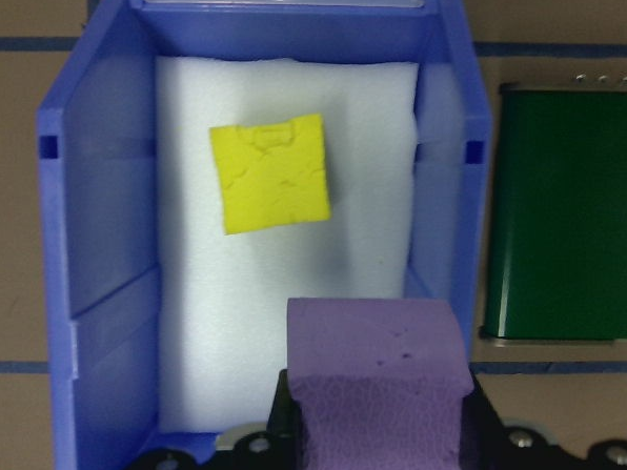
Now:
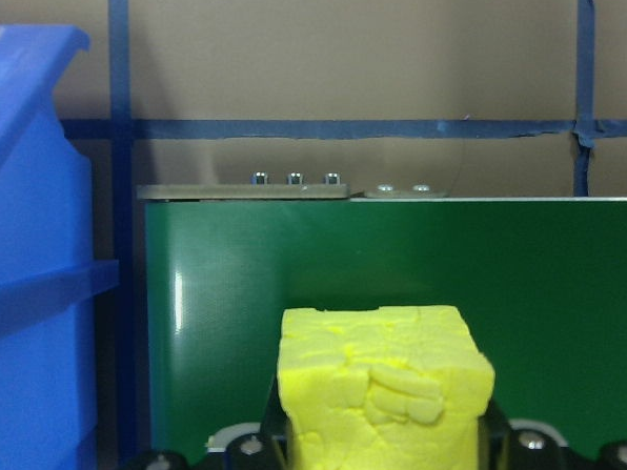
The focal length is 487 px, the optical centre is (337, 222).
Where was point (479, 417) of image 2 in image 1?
moved
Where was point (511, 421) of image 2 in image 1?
on the gripper
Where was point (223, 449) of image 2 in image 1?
on the gripper
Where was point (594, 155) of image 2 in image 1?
out of view
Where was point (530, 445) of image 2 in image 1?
on the gripper
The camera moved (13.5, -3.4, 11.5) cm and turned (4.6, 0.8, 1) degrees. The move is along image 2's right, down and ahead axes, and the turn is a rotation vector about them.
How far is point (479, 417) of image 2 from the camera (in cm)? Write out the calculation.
Same point in image 1: it moved, so can't triangulate
Estimated depth: about 13.0 cm
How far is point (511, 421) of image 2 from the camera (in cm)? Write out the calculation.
Same point in image 1: it moves with the camera, so can't triangulate
Estimated depth: about 12.7 cm
